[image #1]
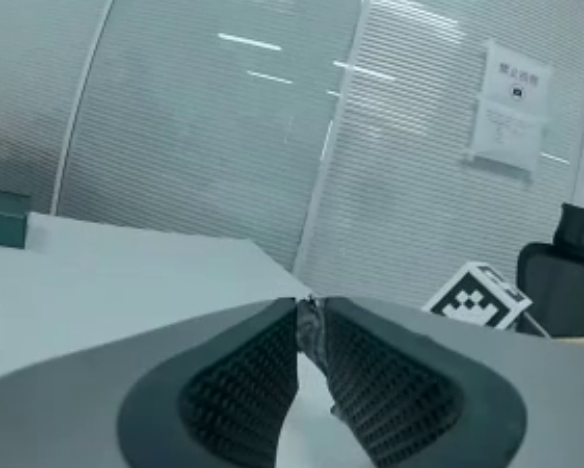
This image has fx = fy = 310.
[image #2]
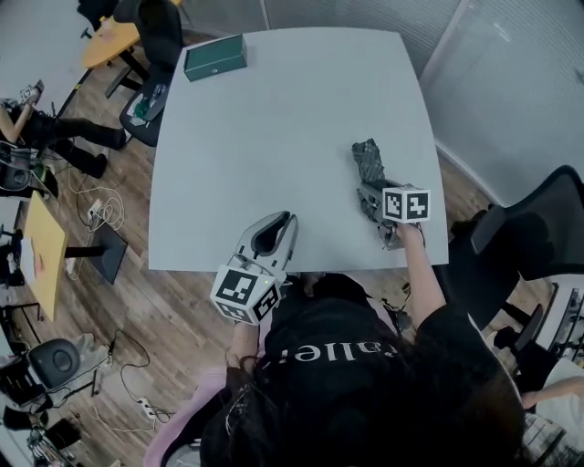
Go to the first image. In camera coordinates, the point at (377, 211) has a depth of 111.6 centimetres.
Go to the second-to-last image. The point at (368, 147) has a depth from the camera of 106.6 centimetres.
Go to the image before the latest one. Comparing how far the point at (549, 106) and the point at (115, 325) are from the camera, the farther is the point at (549, 106).
